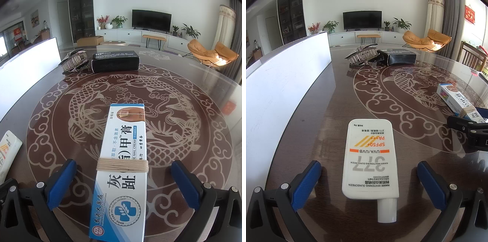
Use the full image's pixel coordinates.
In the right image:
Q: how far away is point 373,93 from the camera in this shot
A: 187 millimetres
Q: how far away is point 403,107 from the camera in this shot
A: 165 millimetres
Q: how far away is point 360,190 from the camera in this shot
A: 78 millimetres
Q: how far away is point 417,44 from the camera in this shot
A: 1434 millimetres
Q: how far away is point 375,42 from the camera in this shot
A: 2186 millimetres
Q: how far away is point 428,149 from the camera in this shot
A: 120 millimetres
